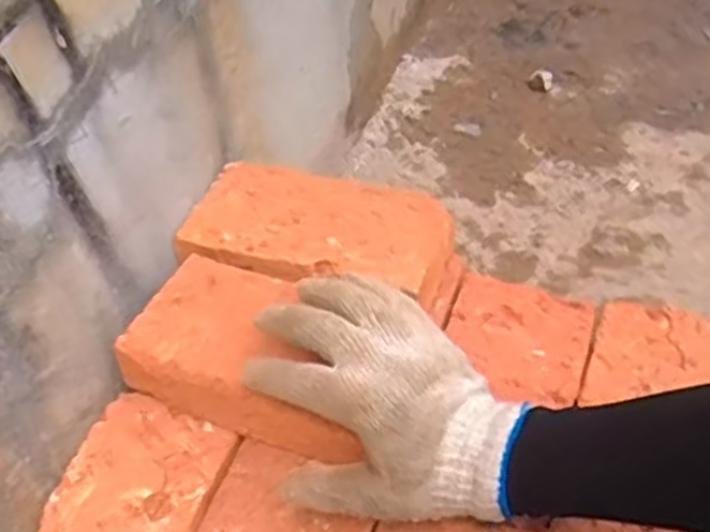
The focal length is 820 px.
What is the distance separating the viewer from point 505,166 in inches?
37.74

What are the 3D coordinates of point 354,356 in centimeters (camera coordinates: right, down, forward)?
(0.0, 5.3, 47.6)

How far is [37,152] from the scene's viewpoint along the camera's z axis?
0.469 meters

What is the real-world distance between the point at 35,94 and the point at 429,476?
0.311 m

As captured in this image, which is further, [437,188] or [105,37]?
[437,188]

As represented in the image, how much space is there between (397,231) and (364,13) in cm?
43.6

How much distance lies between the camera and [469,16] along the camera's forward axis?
1166 mm

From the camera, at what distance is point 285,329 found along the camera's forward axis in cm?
49.3

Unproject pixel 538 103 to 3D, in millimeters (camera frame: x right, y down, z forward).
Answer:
(226, -200, 1031)

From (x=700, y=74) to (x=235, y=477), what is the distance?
808 mm

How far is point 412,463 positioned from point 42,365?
0.787ft

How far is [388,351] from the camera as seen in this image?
1.567 ft

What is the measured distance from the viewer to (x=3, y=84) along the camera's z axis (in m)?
0.437

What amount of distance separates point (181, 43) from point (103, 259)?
169 mm

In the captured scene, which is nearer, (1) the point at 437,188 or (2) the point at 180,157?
(2) the point at 180,157

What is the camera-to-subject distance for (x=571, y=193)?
0.917 metres

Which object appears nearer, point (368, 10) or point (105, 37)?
point (105, 37)

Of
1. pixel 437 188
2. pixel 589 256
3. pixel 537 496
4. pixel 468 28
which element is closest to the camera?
pixel 537 496

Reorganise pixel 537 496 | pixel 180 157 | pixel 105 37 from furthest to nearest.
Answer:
pixel 180 157 → pixel 105 37 → pixel 537 496

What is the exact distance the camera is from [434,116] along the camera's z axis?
1028 mm

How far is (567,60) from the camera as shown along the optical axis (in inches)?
42.37

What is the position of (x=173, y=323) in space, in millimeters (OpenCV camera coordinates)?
(-126, 40, 560)

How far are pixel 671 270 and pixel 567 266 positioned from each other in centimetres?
9.9
